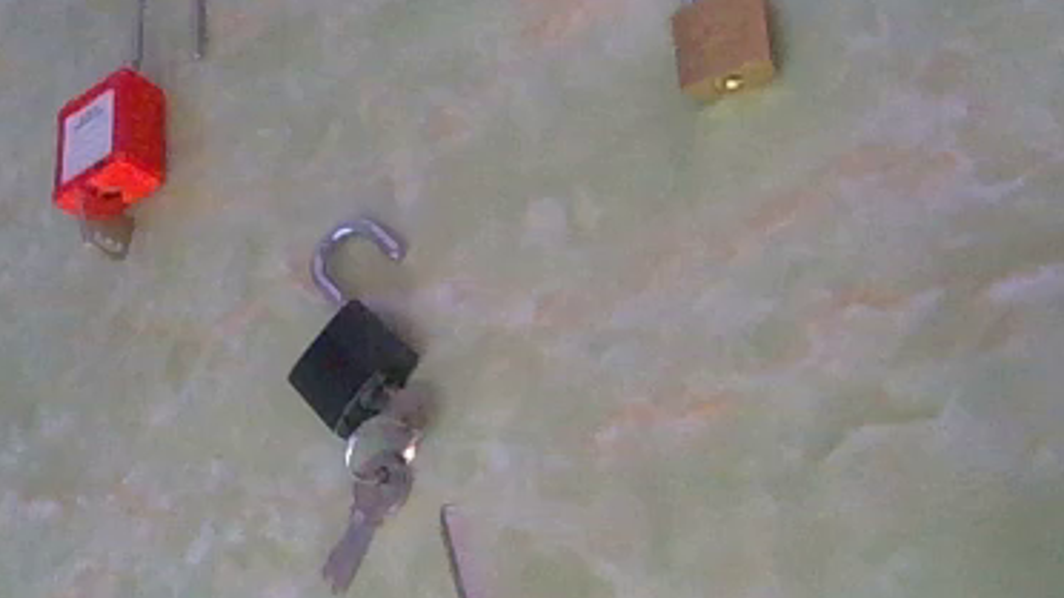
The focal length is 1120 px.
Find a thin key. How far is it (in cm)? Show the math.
Location: (387, 479)
Edges: (324, 576), (401, 459)
Apparent span = √((401 - 324)² + (576 - 459)²) = 140 px
True span ≈ 4.0 cm
Distance = focal length · true span / apparent span = 1120 · 4.0 / 140 = 32.0 cm
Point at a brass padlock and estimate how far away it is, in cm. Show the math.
Location: (722, 32)
Edges: (673, 32), (763, 17)
Apparent span = √((763 - 673)² + (32 - 17)²) = 91 px
True span ≈ 2.4 cm
Distance = focal length · true span / apparent span = 1120 · 2.4 / 91 = 29.5 cm
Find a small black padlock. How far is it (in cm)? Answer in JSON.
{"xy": [347, 376], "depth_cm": 31.2}
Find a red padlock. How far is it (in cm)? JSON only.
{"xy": [112, 127], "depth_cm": 40.2}
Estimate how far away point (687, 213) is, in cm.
28.5
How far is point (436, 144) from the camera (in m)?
0.34
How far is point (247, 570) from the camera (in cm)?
32.8
